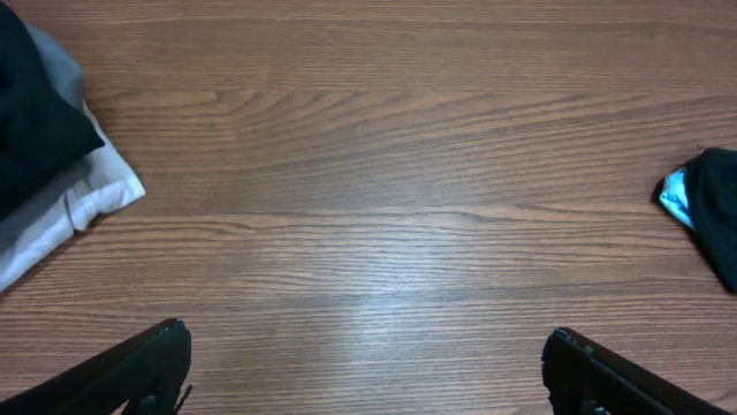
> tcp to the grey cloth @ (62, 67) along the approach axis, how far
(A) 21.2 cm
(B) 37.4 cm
(A)
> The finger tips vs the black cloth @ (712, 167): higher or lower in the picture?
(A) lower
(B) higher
(A)
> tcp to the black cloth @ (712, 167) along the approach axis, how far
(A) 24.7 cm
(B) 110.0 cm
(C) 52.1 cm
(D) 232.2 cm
(A)
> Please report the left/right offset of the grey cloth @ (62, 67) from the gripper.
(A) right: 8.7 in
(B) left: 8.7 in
(B)
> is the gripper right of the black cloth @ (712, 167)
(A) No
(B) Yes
(A)
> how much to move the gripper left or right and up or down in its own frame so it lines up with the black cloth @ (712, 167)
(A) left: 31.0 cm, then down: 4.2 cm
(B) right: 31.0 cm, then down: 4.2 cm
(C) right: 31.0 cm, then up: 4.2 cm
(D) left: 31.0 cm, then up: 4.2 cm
(B)
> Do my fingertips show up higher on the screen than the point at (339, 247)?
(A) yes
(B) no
(B)
